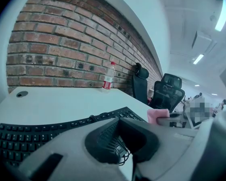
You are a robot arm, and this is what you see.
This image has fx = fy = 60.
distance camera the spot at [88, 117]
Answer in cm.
About 19.7 centimetres.
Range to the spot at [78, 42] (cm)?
About 28.3 centimetres.
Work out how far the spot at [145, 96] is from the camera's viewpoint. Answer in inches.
About 30.4 inches.
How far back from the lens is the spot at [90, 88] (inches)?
About 18.1 inches.
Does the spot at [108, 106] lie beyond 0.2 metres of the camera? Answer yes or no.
Yes.
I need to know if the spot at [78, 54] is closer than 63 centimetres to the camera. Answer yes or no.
Yes.
